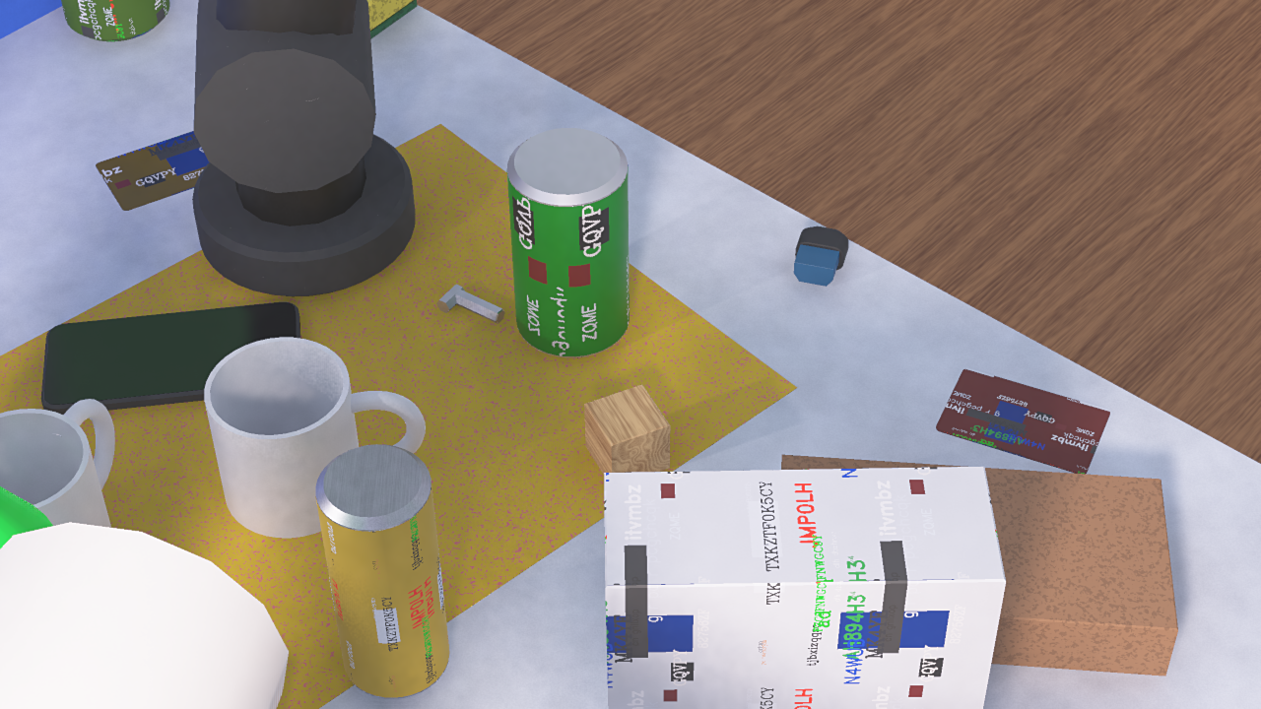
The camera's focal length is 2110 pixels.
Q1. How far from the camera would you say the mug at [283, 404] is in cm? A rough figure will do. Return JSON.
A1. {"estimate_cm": 115}

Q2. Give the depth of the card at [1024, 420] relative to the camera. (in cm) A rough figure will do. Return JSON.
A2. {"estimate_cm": 118}

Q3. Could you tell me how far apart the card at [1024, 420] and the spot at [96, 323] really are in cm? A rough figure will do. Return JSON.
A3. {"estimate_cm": 53}

